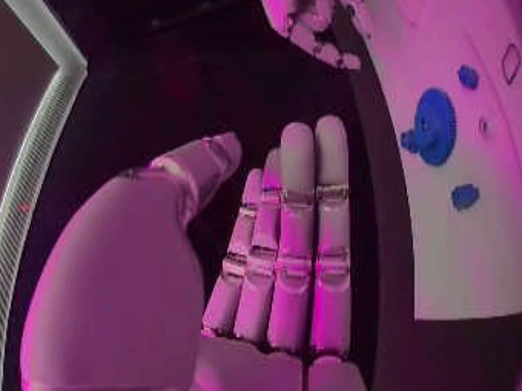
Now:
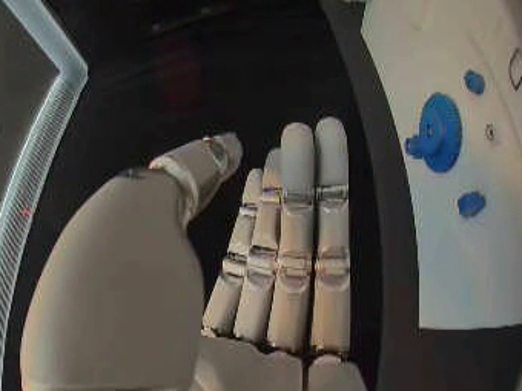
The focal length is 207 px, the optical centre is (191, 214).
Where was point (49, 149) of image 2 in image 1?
[49, 146]
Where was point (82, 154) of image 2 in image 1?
[81, 150]
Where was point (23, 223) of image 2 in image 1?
[23, 219]
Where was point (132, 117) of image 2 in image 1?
[132, 113]
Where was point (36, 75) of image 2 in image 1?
[35, 72]
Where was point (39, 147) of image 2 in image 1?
[38, 144]
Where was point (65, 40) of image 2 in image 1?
[64, 37]
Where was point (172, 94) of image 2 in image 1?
[171, 90]
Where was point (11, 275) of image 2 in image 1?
[11, 273]
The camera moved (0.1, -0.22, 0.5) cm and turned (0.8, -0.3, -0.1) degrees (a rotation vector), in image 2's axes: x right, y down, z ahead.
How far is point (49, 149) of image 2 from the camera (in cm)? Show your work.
Same point in image 1: (49, 146)
Lens distortion: too large to triangulate
Depth ≈ 114.5 cm
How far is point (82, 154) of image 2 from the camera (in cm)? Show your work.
Same point in image 1: (81, 150)
Lens distortion: too large to triangulate
Depth ≈ 102.7 cm
